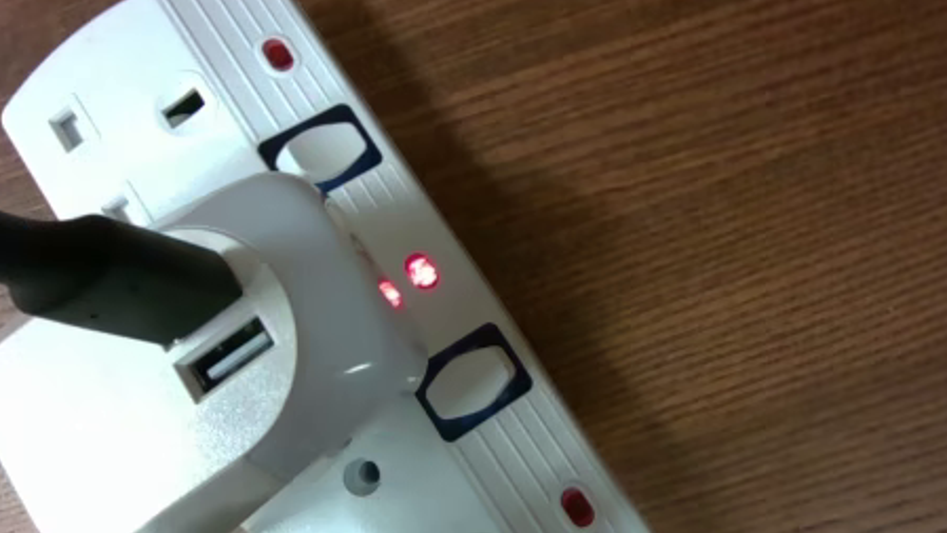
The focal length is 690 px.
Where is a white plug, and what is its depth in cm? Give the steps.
Location: (150, 437)
Edge pixels: (23, 500), (362, 263)
Span in pixels = sqrt((362 - 23)**2 + (500 - 263)**2) = 414 px
Physical span ~ 6.6 cm
Depth = focal length * physical span / span in pixels = 690 * 6.6 / 414 = 11.0 cm
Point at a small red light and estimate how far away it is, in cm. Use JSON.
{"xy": [277, 53], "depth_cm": 14.1}
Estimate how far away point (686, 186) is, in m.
0.149
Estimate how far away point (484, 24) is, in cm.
15.6
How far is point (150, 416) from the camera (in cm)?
10.1
